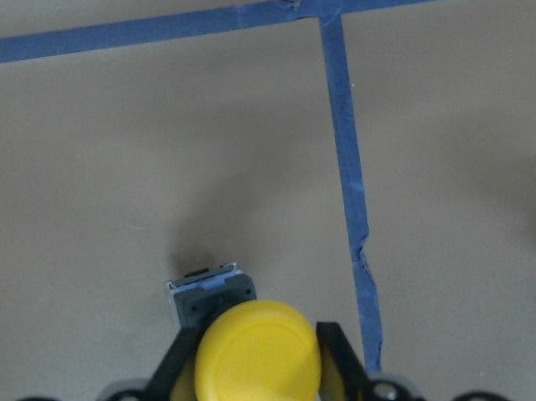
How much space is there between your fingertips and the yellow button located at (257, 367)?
around 21mm
